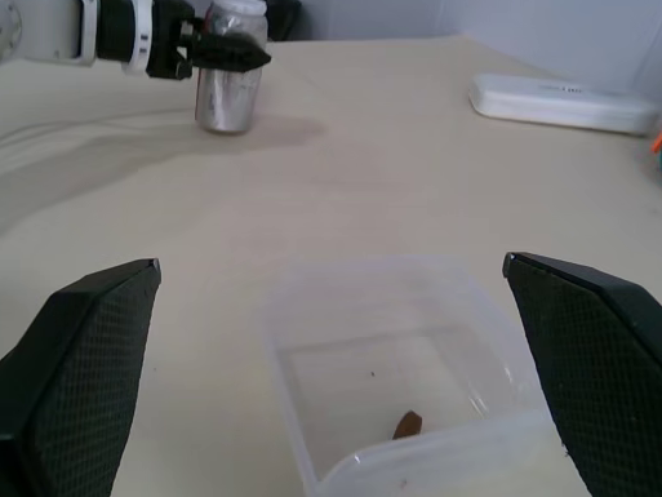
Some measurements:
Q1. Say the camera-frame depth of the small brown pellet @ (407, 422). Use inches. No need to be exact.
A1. 10 inches

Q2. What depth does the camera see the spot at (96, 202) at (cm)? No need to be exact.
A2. 37 centimeters

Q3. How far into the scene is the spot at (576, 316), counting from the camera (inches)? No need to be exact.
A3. 3 inches

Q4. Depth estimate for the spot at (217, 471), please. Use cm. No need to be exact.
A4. 21 centimeters

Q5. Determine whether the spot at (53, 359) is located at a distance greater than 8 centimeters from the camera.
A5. no

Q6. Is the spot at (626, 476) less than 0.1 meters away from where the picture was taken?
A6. yes

